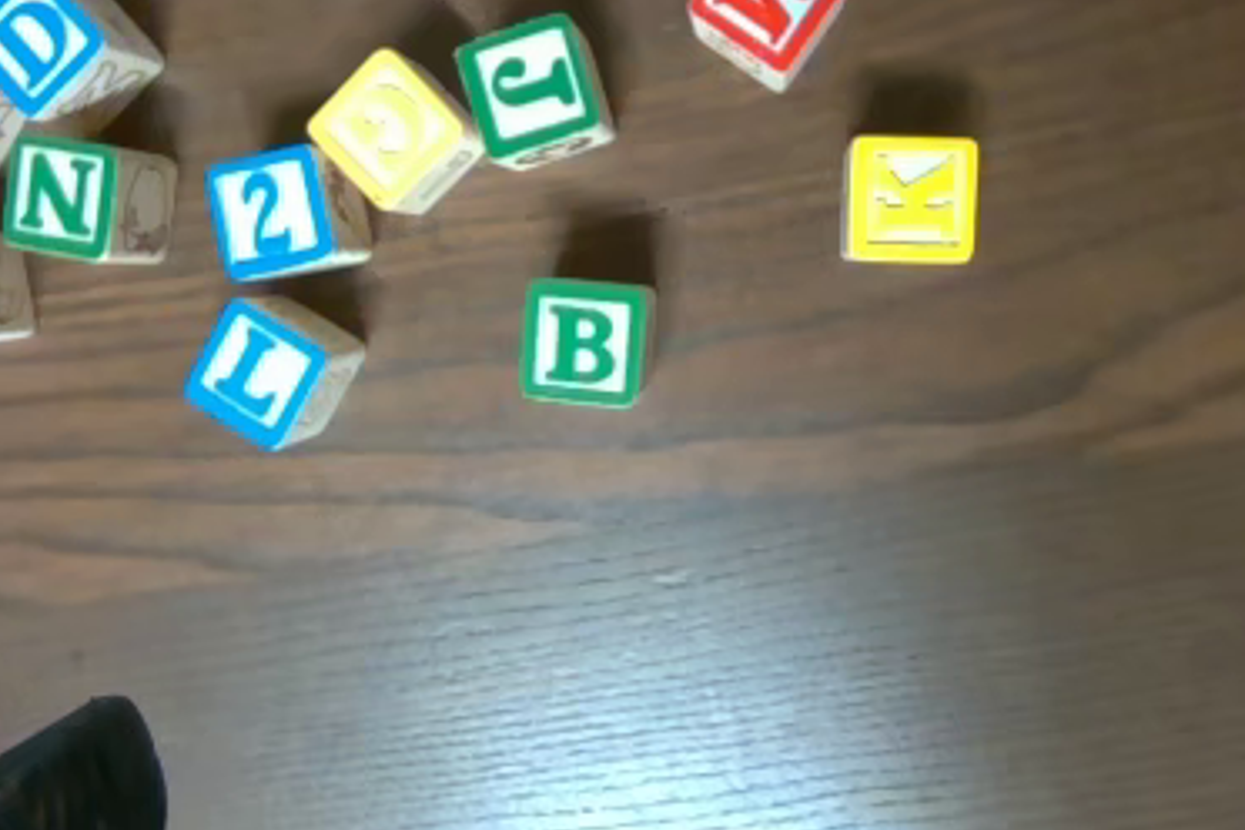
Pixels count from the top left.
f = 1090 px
I'm curious how wide the yellow cube seen at (x=911, y=172) is. Measure in cm. Leave out the unit.

3.1

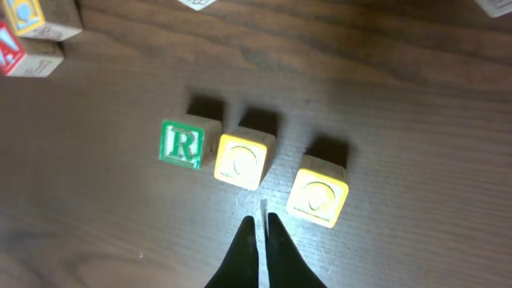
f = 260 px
I'm curious how wide the block seen at (x=318, y=193) is. Measure in cm. Leave out the unit.

2.9

